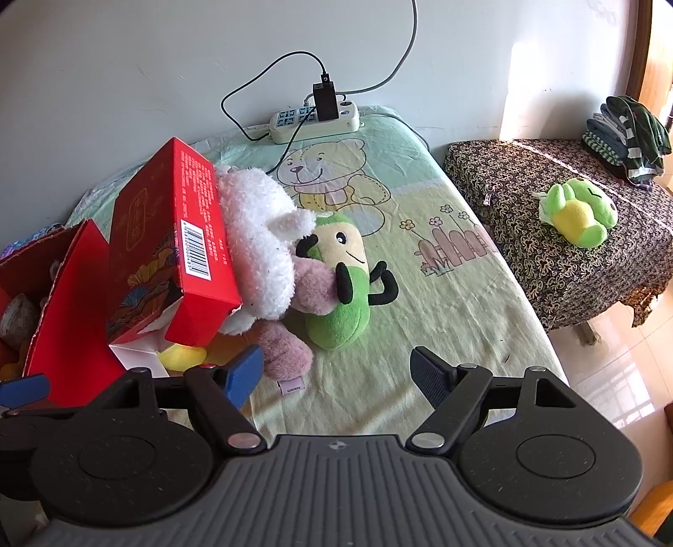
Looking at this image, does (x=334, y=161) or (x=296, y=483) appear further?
(x=334, y=161)

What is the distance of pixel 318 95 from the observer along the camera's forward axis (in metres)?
0.463

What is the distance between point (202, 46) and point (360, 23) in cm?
30.9

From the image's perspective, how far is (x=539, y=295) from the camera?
0.464 meters

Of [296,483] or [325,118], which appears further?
[325,118]

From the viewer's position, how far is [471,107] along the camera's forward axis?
0.644m

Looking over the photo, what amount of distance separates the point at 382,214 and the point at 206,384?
33.1cm

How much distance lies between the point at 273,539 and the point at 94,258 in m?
0.327

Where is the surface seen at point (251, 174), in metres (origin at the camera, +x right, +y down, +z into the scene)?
(-0.064, -0.073, 0.218)

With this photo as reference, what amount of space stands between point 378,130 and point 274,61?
0.831 ft

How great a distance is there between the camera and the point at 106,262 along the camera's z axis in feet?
0.879

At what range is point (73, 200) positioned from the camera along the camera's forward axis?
1.904 feet

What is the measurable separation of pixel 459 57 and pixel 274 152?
18.56 inches

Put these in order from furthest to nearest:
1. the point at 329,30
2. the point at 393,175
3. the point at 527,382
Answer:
the point at 329,30 → the point at 393,175 → the point at 527,382

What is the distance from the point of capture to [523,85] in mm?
600

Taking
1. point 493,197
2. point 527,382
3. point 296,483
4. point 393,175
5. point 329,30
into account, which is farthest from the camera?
point 493,197

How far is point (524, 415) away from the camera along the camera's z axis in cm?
5.9

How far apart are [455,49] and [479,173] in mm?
293

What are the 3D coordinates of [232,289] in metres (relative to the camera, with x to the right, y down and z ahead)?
(-0.058, 0.009, 0.165)

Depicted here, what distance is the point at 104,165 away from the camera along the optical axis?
0.553 metres

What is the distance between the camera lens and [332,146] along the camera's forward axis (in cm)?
50.1

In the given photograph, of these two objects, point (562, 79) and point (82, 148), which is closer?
point (82, 148)

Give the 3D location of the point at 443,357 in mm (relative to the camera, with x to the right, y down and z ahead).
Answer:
(91, 73, 254)
